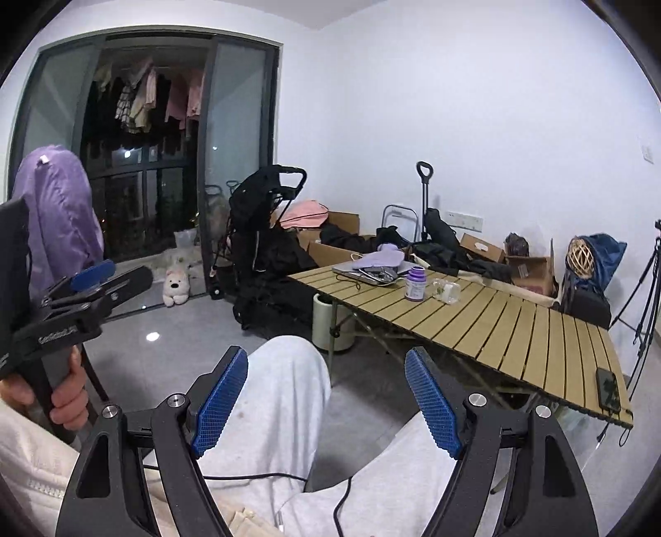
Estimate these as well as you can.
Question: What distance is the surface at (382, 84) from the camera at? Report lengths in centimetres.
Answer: 146.7

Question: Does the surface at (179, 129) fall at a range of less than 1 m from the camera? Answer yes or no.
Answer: No.

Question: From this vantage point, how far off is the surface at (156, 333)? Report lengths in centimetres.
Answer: 133.7

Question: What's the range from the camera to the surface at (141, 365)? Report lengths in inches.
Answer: 40.8

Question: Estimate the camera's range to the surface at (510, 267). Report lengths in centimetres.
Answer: 82.2

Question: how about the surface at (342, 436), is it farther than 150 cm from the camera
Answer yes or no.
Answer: No.

